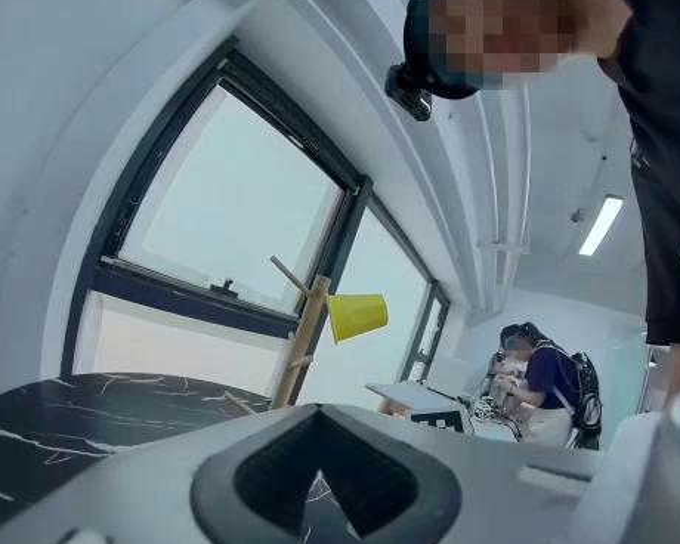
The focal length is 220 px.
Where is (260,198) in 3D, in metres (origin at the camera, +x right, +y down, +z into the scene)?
(-0.316, -0.303, 0.861)

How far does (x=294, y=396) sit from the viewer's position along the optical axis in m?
0.971

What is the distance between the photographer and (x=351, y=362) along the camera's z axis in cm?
148.4

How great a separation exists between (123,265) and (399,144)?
114.6 cm

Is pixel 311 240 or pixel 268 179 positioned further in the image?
pixel 311 240

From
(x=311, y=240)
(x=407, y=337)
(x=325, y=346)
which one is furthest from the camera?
(x=407, y=337)

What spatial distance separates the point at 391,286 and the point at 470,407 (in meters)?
1.034

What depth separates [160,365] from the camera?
0.596 metres

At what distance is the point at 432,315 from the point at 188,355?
2.813m

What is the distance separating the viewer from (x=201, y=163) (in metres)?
0.667

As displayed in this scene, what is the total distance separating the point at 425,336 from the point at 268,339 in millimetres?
2336

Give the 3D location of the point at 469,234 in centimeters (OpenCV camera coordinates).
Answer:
(109.2, -33.1, 177.8)

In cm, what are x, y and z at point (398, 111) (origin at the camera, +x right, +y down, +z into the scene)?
(28.1, -74.8, 93.0)

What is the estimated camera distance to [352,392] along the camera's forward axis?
1.575 metres

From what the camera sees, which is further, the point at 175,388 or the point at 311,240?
the point at 311,240

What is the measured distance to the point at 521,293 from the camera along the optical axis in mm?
3426

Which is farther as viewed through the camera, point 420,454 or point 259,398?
point 259,398

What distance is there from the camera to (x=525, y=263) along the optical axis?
3560 mm

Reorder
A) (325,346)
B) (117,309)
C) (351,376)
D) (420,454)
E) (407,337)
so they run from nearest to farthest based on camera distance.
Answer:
(420,454), (117,309), (325,346), (351,376), (407,337)

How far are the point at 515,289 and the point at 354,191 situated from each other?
391.4 centimetres

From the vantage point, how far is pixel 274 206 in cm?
91.5

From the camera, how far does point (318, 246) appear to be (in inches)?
44.36

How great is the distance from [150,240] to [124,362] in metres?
0.420
